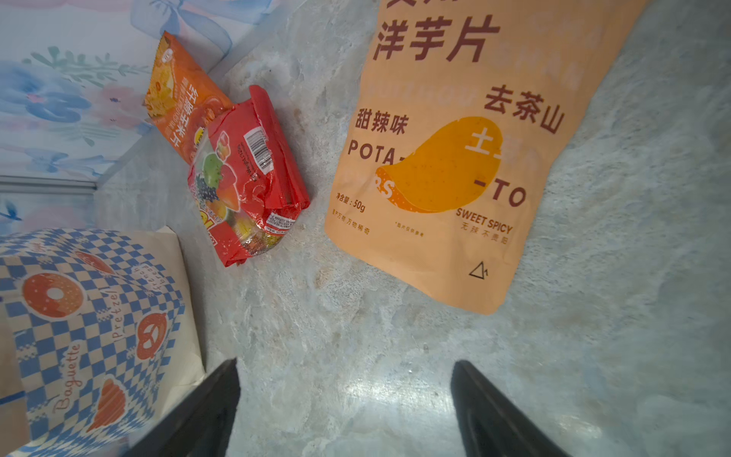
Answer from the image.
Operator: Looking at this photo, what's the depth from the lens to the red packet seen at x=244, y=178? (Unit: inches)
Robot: Around 10.8 in.
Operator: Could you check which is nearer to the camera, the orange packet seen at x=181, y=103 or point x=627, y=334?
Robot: Point x=627, y=334, by the look of it.
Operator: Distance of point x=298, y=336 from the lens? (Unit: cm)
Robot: It's about 31.6 cm away.
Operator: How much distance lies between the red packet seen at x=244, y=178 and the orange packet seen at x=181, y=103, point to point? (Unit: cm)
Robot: The distance is about 17.2 cm.
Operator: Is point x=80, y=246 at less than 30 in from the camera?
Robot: yes
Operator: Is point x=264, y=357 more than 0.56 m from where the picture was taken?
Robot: no
